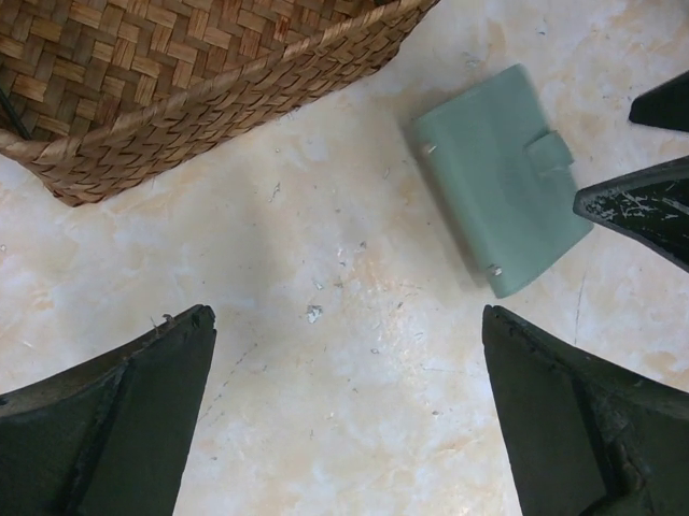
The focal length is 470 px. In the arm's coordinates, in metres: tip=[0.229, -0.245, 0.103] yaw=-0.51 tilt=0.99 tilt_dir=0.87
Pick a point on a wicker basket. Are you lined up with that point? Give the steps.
Wicker basket: pixel (138, 80)
Where the gripper would land if lowered vertically: (297, 312)
Offset right in the image ≈ -0.078 m
Offset up in the image ≈ 0.107 m
Image right, in the arm's axes = (cos(yaw), sin(yaw)) = (cos(-0.51), sin(-0.51)) = (0.873, -0.488)
Image up, in the arm's axes = (-sin(yaw), cos(yaw)) = (0.488, 0.873)
Move = offset right × image right + offset up × image up = -0.078 × (0.873, -0.488) + 0.107 × (0.488, 0.873) = (-0.016, 0.131) m
Target = tip + move = (0.229, -0.245) + (-0.016, 0.131) = (0.213, -0.114) m
Distance to move = √((-0.016)² + 0.131²) = 0.132 m
Lined up (within 0.02 m)? 0.132 ≥ 0.02, so no
